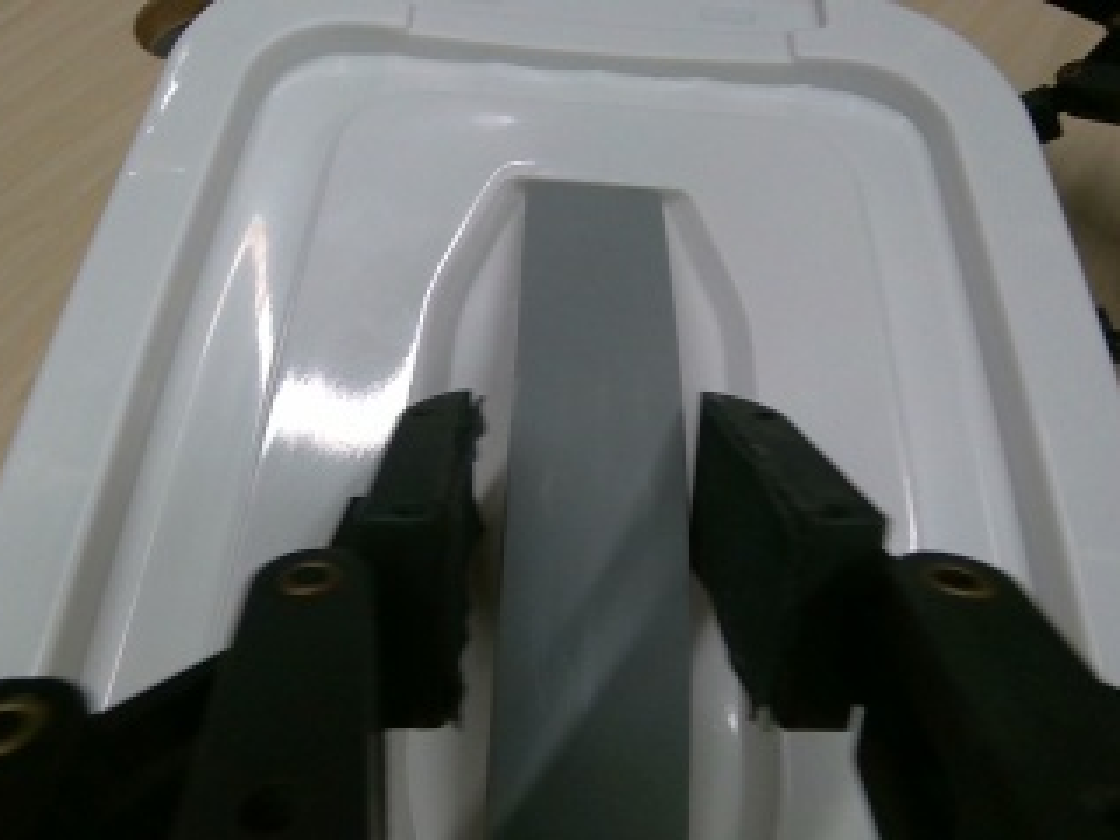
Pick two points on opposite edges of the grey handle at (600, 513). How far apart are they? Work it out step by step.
Real span ≈ 2.2 cm
Edge pixels: (510, 510), (684, 517)
Span in pixels = √((684 − 510)² + (517 − 510)²) = 174 px
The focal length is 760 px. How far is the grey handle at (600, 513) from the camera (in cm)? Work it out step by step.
Distance from the camera = focal length × real span / span in pixels = 760 × 2.2 / 174 = 9.6 cm
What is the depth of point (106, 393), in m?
0.103
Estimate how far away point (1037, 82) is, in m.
0.335
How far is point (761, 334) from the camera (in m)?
0.117
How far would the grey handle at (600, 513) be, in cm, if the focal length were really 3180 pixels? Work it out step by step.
Distance from the camera = focal length × real span / span in pixels = 3180 × 2.2 / 174 = 40.2 cm
